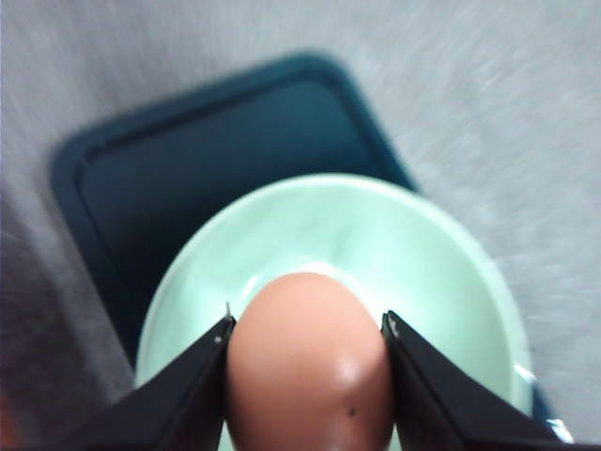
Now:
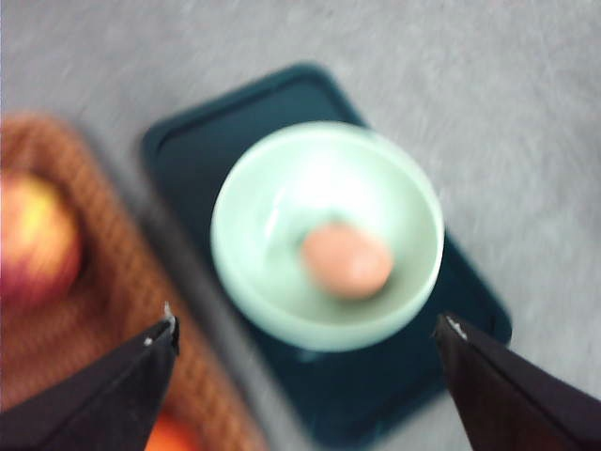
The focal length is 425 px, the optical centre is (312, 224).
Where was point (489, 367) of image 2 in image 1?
on the gripper
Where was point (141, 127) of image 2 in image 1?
[51, 136]
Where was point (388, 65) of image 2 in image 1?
[428, 65]
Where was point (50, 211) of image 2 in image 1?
out of view
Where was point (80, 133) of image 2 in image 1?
out of view
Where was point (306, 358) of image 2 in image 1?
out of view
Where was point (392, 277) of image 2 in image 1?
hidden
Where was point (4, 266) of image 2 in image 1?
out of view
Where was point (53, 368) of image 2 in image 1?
out of view
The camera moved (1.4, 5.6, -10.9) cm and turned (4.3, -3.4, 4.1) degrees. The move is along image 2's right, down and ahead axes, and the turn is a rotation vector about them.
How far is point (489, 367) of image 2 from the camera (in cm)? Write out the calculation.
Same point in image 1: it moves with the camera, so can't triangulate
Depth by eye ≈ 9.5 cm
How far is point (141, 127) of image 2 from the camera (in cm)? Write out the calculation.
Same point in image 1: (51, 136)
Lens distortion: small
Without the rotation = (51, 136) rotated by (-4.3, 3.4, -4.1) degrees = (83, 188)
Parallax in y = 188 - 127 = 61 px
Pixels from centre = 188 - 224 = -36 px
Depth = (focal length × move down - pixels from centre × move ahead) / parallax = (425 × 5.6 - (-36) × (-10.9)) / 61 = (2380 - 392.4) / 61 = 1987.6 / 61 = 32.6 cm
